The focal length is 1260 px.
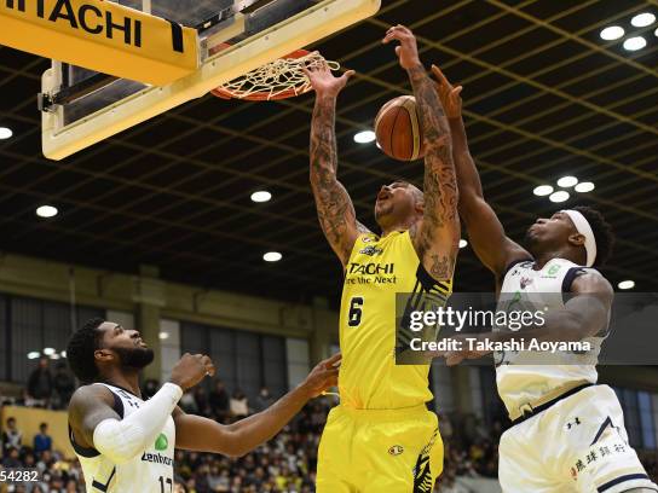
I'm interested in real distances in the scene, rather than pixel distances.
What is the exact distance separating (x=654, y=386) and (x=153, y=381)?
17.3 m

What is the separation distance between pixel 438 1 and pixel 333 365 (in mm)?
8778

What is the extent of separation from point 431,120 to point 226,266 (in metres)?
19.7

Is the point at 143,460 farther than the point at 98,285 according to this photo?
No

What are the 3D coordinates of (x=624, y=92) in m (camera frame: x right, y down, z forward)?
(4.09, -2.13, 17.36)

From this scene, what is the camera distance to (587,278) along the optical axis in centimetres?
598

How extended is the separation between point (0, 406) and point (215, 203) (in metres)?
4.98

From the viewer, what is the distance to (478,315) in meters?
7.34

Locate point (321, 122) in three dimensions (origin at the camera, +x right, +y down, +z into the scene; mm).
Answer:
(-42, -655, 6633)

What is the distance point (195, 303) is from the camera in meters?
26.4

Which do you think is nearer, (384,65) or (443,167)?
(443,167)

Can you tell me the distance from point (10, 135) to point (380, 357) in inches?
511

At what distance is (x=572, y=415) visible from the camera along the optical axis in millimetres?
5906

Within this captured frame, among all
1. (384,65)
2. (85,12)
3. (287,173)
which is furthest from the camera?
(287,173)

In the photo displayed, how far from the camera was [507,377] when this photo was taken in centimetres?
612

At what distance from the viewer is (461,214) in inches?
256

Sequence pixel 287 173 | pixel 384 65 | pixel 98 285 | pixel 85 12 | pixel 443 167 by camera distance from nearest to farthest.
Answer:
pixel 443 167 < pixel 85 12 < pixel 384 65 < pixel 287 173 < pixel 98 285

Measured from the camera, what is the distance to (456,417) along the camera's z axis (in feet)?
97.7

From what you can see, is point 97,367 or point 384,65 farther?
point 384,65

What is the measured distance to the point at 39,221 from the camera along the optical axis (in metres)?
21.8

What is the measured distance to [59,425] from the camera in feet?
70.4

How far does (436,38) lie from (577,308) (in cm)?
984

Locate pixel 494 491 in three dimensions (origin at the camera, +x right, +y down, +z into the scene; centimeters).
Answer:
(325, 482, 2473)
